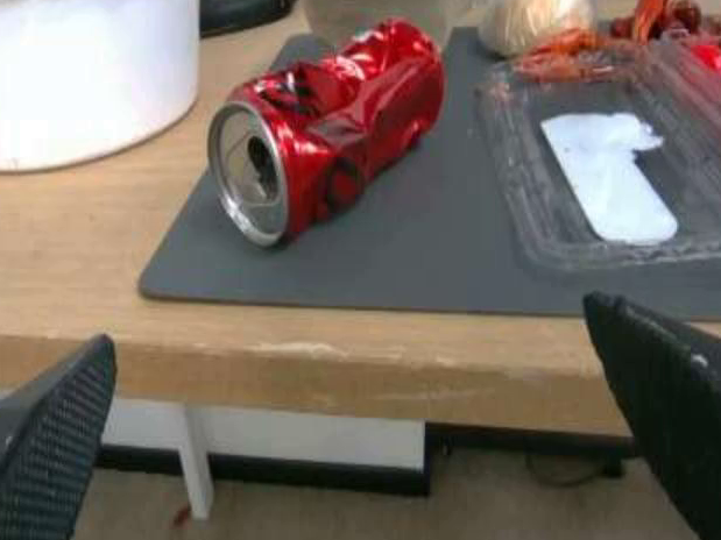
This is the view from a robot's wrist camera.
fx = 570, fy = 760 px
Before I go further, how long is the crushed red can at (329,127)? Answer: Approximately 0.141 m.
